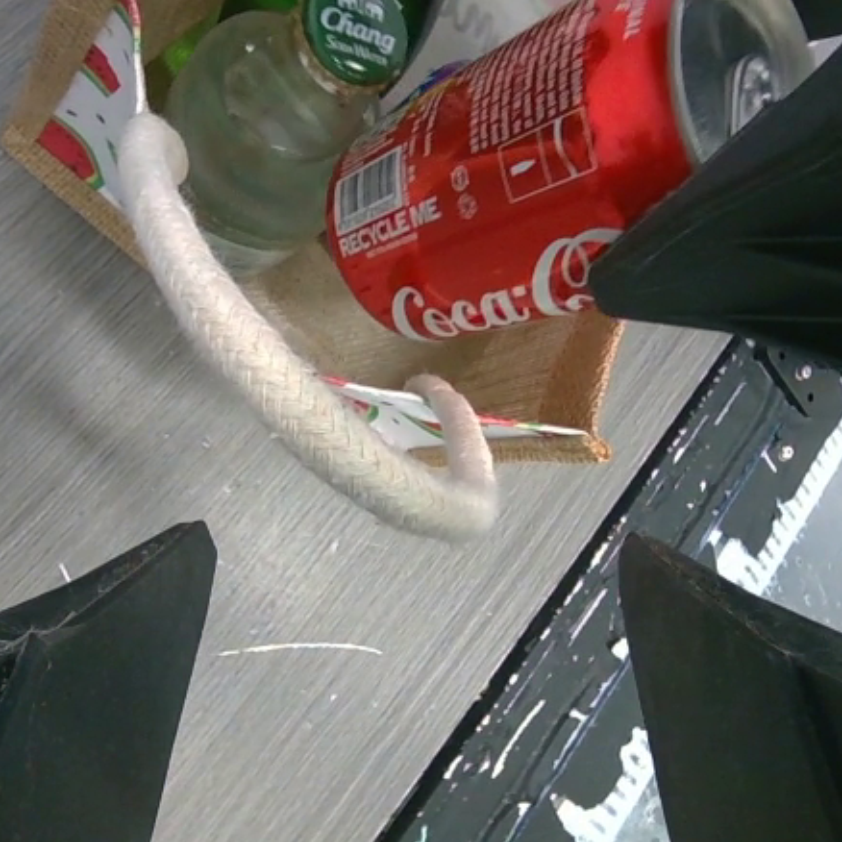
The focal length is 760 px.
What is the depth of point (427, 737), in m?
0.39
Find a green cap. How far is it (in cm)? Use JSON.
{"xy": [354, 29], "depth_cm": 17.6}
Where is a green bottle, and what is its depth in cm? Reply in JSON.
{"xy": [273, 97], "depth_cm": 20.0}
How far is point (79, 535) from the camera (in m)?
0.31
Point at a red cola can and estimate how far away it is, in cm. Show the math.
Location: (473, 208)
Endpoints: (354, 291), (798, 22)
Span in pixels = sqrt((798 - 354)^2 + (291 - 22)^2) = 519 px
True span ≈ 11.7 cm
Distance from the camera = focal length * true span / span in pixels = 760 * 11.7 / 519 = 17.1 cm
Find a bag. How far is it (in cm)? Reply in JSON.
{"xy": [533, 377], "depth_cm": 27.3}
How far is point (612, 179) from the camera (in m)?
0.14
